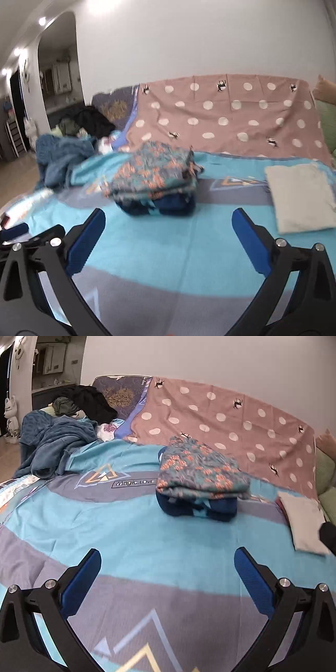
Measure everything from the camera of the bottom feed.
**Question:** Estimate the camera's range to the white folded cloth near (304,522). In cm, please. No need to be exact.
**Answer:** About 38 centimeters.

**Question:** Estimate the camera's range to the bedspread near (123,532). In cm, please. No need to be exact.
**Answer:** About 37 centimeters.

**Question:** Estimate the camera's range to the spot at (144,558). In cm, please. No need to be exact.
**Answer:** About 29 centimeters.

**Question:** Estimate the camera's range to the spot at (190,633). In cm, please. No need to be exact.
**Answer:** About 18 centimeters.

